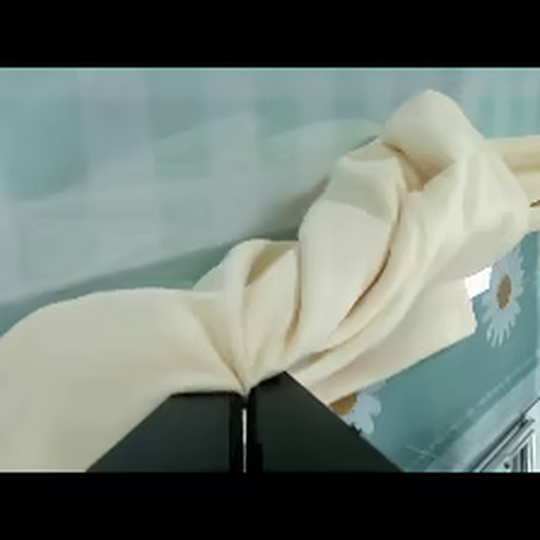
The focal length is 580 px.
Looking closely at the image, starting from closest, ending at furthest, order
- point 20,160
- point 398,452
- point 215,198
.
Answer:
point 20,160 → point 215,198 → point 398,452

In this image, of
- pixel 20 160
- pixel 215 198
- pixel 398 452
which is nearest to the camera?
pixel 20 160

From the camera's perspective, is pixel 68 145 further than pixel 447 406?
No

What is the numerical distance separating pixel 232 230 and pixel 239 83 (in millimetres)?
87

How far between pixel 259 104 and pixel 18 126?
153 millimetres

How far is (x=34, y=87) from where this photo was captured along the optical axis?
0.849 ft

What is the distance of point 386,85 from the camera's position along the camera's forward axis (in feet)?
1.473

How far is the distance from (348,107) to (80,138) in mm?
215

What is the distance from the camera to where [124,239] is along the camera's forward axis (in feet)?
0.984

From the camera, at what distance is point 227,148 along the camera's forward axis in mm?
343

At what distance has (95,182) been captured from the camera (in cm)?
28.5

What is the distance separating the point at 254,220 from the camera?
365 millimetres

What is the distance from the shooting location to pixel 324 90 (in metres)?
0.397

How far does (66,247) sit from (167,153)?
0.253ft

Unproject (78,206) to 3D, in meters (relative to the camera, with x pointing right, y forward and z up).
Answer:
(-0.084, 0.280, 0.035)

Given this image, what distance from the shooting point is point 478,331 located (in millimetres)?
616

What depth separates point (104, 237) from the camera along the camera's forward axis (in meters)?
0.292

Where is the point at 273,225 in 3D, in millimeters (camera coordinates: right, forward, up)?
(14, 378, 35)

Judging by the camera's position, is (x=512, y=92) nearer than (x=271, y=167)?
No

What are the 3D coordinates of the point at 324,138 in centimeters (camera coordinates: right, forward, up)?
(5.1, 40.4, 9.8)

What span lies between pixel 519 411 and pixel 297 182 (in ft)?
1.685

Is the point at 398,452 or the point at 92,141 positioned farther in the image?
the point at 398,452

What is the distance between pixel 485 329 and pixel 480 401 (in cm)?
8.2
